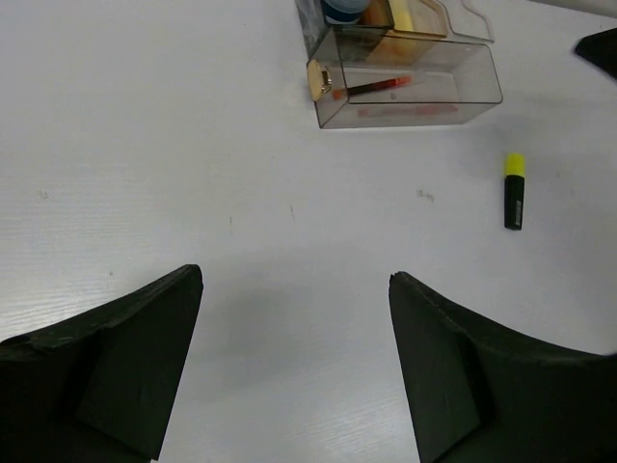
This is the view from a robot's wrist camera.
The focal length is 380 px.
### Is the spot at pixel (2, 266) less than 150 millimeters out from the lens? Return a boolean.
false

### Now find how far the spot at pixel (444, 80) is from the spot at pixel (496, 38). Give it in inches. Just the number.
5.9

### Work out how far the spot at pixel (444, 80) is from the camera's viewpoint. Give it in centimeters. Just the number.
50.8

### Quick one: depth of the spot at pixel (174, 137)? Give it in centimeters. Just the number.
35.6

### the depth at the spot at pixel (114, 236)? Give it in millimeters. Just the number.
321

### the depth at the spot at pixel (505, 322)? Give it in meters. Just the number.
0.475

